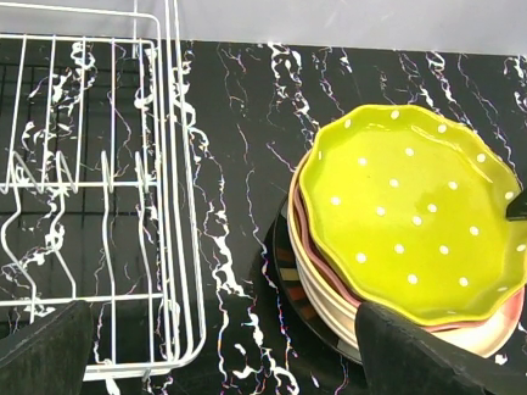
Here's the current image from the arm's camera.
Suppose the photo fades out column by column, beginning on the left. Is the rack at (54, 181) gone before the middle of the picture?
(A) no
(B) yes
B

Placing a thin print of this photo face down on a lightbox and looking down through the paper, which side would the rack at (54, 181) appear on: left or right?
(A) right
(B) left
A

